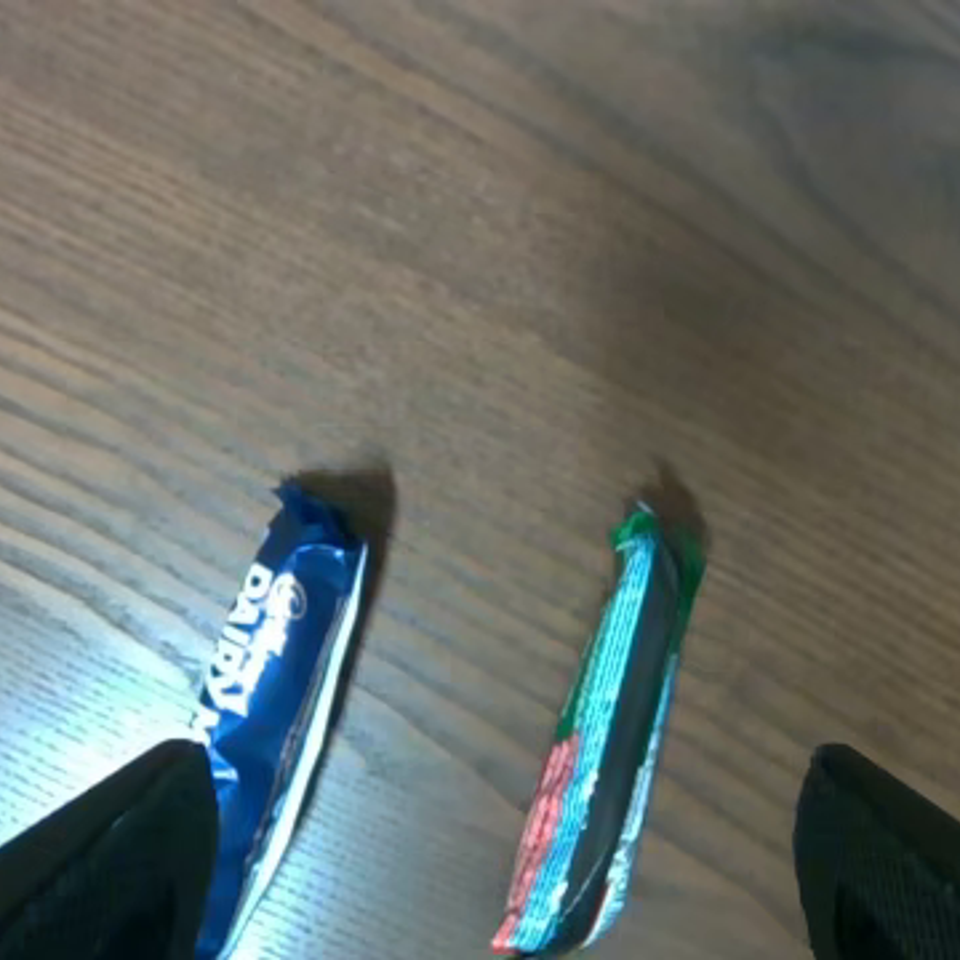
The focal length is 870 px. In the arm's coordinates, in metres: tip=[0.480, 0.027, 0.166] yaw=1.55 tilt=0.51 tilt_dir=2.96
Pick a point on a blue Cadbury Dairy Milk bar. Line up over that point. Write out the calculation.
Blue Cadbury Dairy Milk bar: pixel (276, 662)
Where the gripper would land: (446, 614)
Gap right in the image ≈ -0.048 m
Gap up in the image ≈ -0.011 m
Image right, in the arm's axes = (cos(yaw), sin(yaw)) = (cos(1.55), sin(1.55)) = (0.021, 1.000)
Image up, in the arm's axes = (-sin(yaw), cos(yaw)) = (-1.000, 0.021)
Move = gap right × image right + gap up × image up = -0.048 × (0.021, 1.000) + (-0.011) × (-1.000, 0.021) = (0.010, -0.048) m
Target = tip + move = (0.480, 0.027) + (0.010, -0.048) = (0.490, -0.021) m
Distance to move = √(0.010² + (-0.048)²) = 0.049 m
Lined up before moving (within 0.02 m)? 0.049 ≥ 0.02, so no
